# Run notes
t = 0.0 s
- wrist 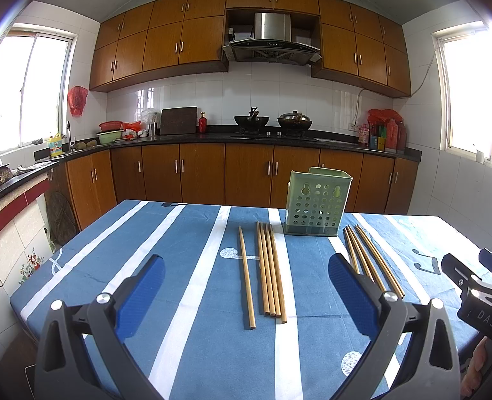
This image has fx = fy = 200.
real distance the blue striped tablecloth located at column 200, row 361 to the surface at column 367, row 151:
178.3 cm
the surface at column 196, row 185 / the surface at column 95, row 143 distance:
147.3 cm
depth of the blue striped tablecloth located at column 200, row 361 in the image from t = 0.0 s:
15.7 cm
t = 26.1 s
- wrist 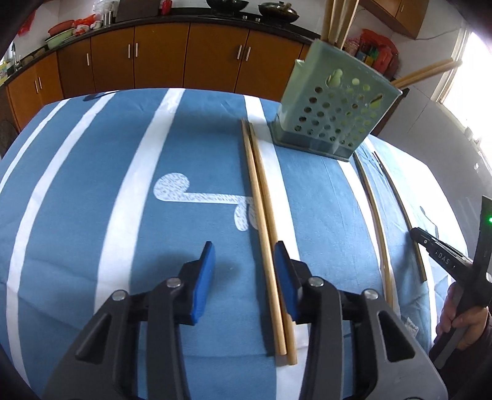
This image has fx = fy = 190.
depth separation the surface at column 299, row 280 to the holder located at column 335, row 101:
9.6 cm
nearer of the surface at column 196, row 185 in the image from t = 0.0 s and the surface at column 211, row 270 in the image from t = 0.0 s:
the surface at column 211, row 270 in the image from t = 0.0 s
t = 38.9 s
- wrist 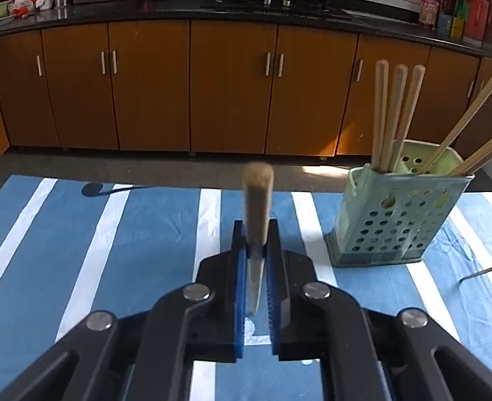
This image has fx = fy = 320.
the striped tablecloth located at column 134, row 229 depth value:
38.4 cm
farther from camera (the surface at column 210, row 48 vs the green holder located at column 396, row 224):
the surface at column 210, row 48
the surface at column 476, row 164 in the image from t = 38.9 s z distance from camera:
26.2 cm
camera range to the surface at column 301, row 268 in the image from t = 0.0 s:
31.8 cm
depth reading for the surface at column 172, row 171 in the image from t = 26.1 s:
17.1 cm
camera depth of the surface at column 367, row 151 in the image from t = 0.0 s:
142.8 cm
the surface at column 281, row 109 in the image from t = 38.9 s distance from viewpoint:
144.9 cm
